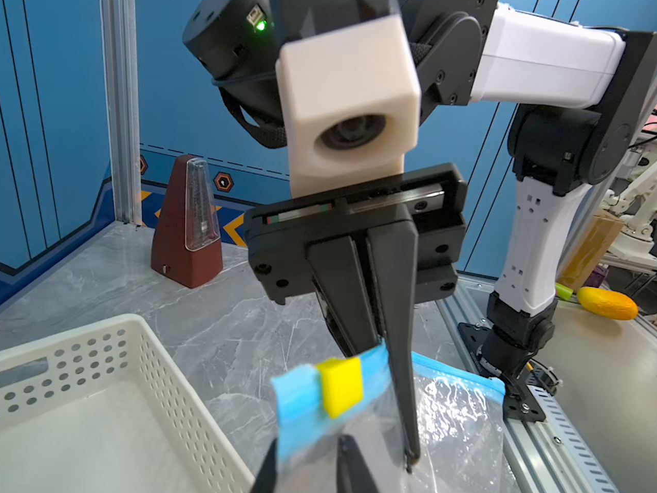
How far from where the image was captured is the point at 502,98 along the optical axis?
0.28m

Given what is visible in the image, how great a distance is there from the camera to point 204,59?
0.586 feet

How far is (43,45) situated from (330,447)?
0.68 m

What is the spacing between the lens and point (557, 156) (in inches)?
14.61

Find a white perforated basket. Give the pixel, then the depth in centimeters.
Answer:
(46, 362), 34.1 centimeters

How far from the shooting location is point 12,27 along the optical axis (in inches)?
17.85

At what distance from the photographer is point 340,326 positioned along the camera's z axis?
14.4 centimetres

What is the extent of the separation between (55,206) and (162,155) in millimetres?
245

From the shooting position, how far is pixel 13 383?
327mm

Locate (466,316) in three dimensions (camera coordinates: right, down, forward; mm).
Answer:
(283, 137, 722)

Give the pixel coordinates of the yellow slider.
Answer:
(340, 385)

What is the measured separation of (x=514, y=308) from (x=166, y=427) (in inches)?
19.02

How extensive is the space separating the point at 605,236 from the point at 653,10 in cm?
44.2

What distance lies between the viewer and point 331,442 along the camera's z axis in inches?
3.40

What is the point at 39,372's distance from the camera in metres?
0.34

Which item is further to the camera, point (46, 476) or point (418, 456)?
point (46, 476)

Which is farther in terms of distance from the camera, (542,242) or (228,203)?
(228,203)

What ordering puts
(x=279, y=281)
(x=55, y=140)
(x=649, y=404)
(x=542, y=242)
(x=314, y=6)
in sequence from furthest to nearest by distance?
1. (x=649, y=404)
2. (x=55, y=140)
3. (x=542, y=242)
4. (x=279, y=281)
5. (x=314, y=6)

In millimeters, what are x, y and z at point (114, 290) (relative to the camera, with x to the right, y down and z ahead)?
(-356, 69, 557)
